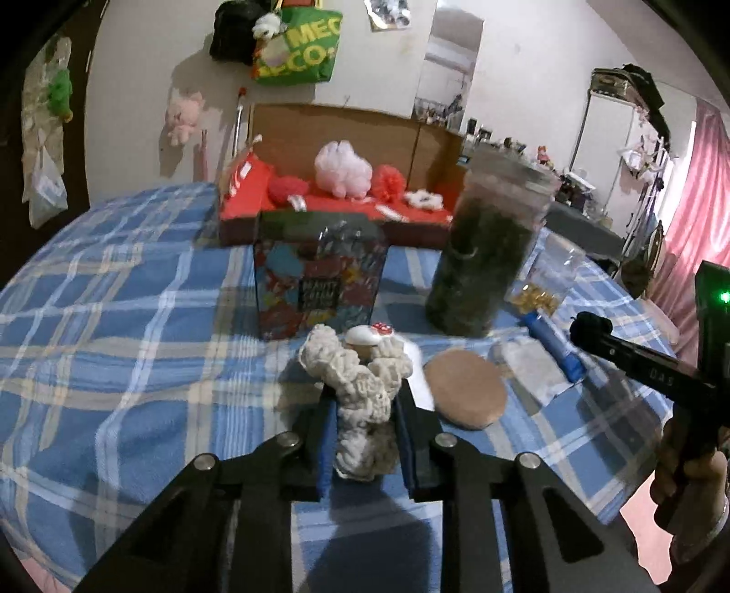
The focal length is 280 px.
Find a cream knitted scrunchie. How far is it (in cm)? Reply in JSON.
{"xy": [360, 387], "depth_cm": 10.0}
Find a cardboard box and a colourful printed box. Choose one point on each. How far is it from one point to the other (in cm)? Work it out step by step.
Cardboard box: pixel (337, 132), depth ≈ 38.5 cm
Colourful printed box: pixel (318, 283), depth ≈ 14.4 cm
Difference across the image ≈ 28.5 cm
Depth difference = 38.5 - 14.4 = 24.1 cm
Straight-line distance = sqrt(difference across the image^2 + depth difference^2) = sqrt(28.5^2 + 24.1^2) = 37.3 cm
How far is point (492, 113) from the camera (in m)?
1.16
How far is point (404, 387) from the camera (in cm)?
11.1
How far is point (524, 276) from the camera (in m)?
0.30
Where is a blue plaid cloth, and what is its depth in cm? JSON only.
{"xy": [137, 329], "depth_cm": 13.8}
